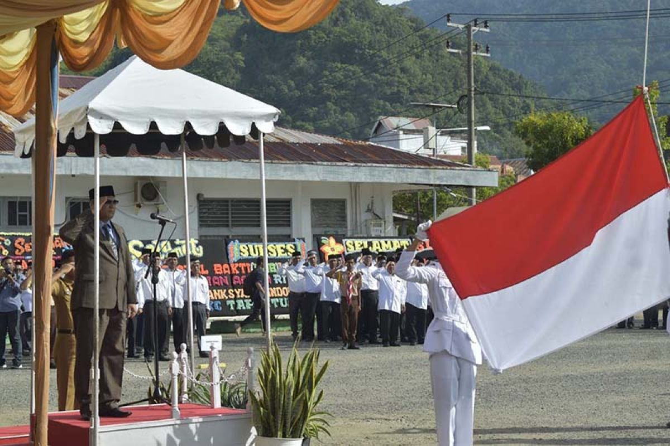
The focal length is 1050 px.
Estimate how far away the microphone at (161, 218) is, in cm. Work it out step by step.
Edge pixels: (150, 214), (174, 223)
Actual size parallel to the image plane ≈ 30.2 cm
Apparent size = √((174 - 150)² + (223 - 214)²) = 26 px
Distance from the camera = focal length · actual size / apparent size = 1050 · 30.2 / 26 = 1219.6 cm
